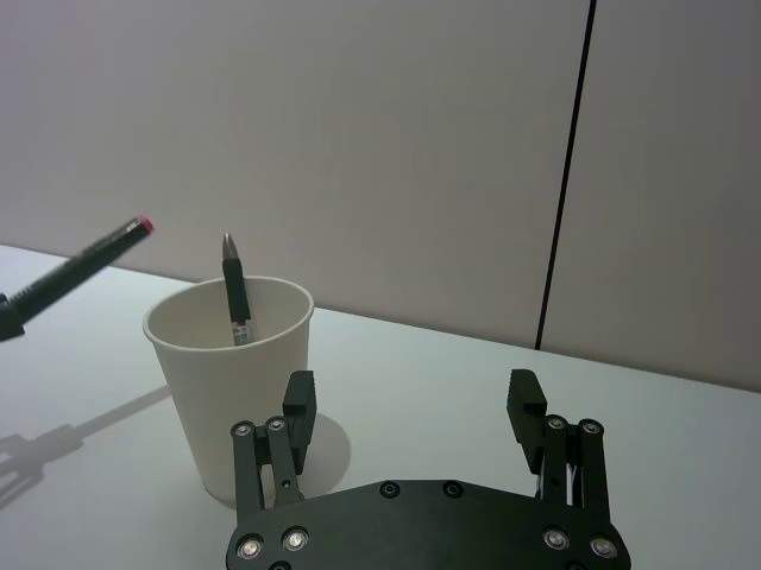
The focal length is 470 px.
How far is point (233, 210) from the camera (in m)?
0.503
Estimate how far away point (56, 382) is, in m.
0.376
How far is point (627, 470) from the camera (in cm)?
30.1
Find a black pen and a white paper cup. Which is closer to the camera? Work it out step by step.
Black pen: at (231, 264), depth: about 28.2 cm
White paper cup: at (222, 385), depth: about 22.4 cm
Compare the depths: 22.4 < 28.2
Answer: white paper cup
